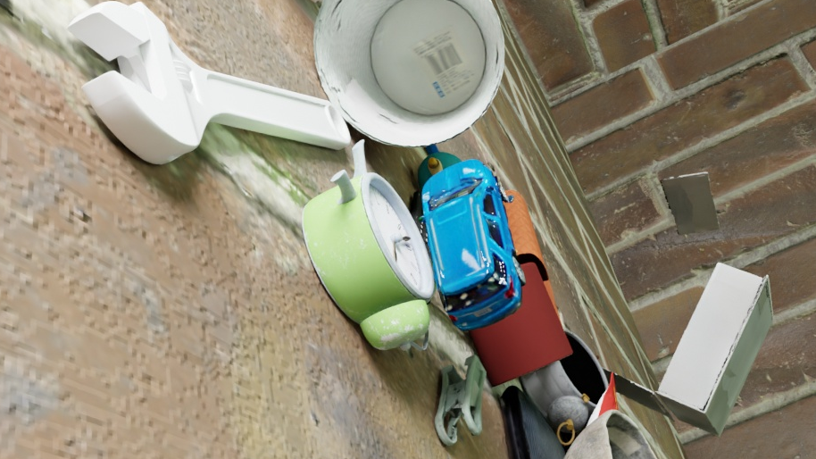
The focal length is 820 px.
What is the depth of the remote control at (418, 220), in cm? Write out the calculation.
Opposite edges: (413, 192), (430, 300)
Real size across the line of sight ≈ 8.5 cm
Apparent size = √((430 - 413)² + (300 - 192)²) = 109 px
Distance from the camera = focal length · real size / apparent size = 820 · 8.5 / 109 = 63.9 cm
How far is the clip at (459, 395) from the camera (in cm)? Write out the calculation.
Opposite edges: (453, 365), (446, 446)
Real size across the line of sight ≈ 5.3 cm
Apparent size = √((453 - 446)² + (446 - 365)²) = 81 px
Distance from the camera = focal length · real size / apparent size = 820 · 5.3 / 81 = 53.7 cm
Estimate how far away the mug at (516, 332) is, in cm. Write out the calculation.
Opposite edges: (523, 263), (563, 359)
Real size across the line of sight ≈ 8.8 cm
Apparent size = √((563 - 523)² + (359 - 263)²) = 104 px
Distance from the camera = focal length · real size / apparent size = 820 · 8.8 / 104 = 69.4 cm
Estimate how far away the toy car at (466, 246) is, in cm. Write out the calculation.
Opposite edges: (455, 163), (491, 324)
Real size across the line of sight ≈ 10.0 cm
Apparent size = √((491 - 455)² + (324 - 163)²) = 165 px
Distance from the camera = focal length · real size / apparent size = 820 · 10.0 / 165 = 49.7 cm
